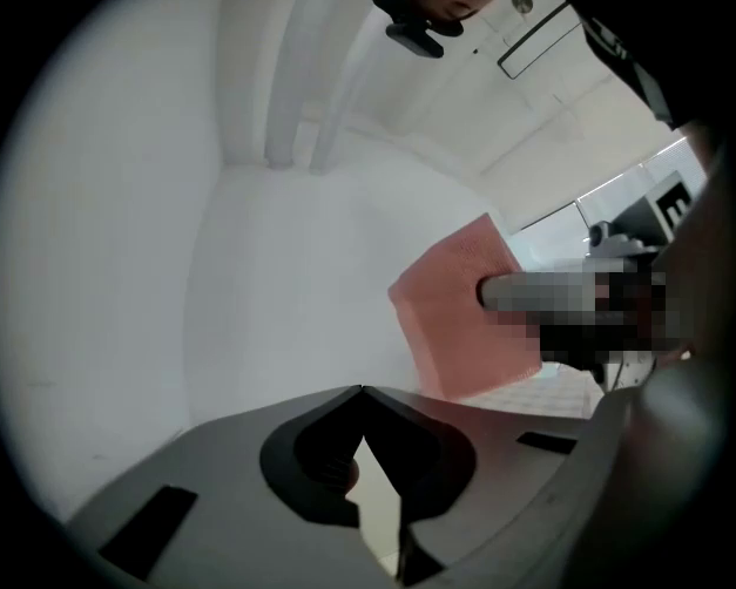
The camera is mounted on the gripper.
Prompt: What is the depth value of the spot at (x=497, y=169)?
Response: ~2.0m

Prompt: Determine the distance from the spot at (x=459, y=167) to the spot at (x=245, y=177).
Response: ~2.5m

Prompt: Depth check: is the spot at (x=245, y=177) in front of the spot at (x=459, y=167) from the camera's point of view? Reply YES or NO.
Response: YES

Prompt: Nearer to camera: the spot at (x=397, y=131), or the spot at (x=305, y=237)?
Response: The spot at (x=305, y=237)

